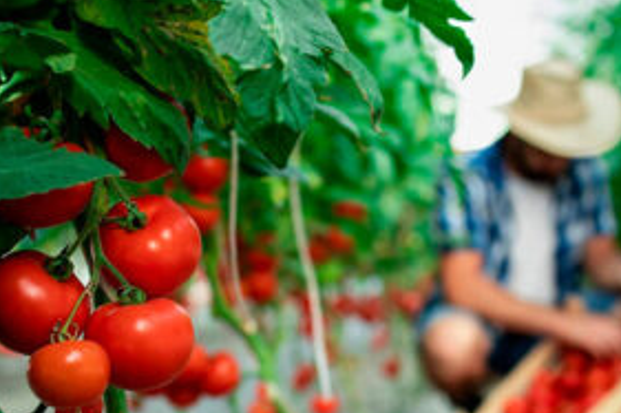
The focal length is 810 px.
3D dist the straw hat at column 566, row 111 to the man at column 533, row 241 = 0.33 m
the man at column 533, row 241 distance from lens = 2.04 m
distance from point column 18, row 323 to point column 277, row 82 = 0.29 m
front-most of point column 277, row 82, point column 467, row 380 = point column 277, row 82
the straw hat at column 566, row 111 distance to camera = 1.92 m
